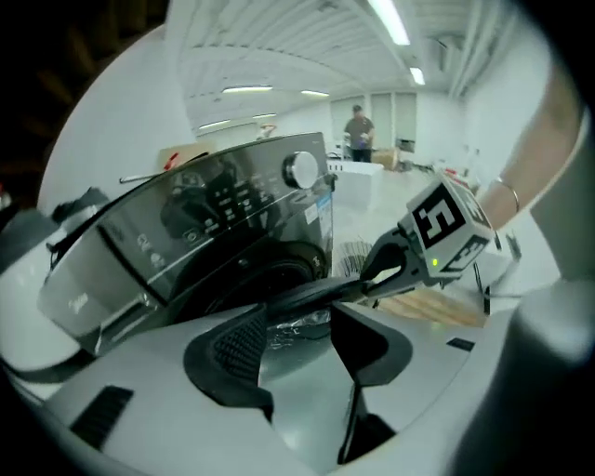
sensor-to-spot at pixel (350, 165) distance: 205.8 cm
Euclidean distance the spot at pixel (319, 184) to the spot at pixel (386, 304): 94.1 cm
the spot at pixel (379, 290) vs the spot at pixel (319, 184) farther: The spot at pixel (319, 184)
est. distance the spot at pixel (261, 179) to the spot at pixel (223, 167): 5.8 cm
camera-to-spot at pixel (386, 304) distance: 80.2 cm
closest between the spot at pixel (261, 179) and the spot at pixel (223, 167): The spot at pixel (223, 167)
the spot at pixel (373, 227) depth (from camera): 180.6 cm
